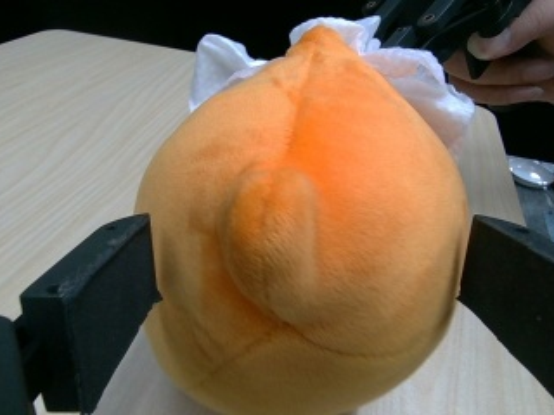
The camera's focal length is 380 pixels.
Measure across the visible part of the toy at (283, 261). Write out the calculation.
Actual size ≈ 9.4 cm
Edges: (170, 375), (426, 119)
Size in the image = √((426 - 170)² + (375 - 119)²) = 362 px
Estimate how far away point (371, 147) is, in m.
0.081
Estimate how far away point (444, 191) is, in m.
0.088
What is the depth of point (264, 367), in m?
0.084
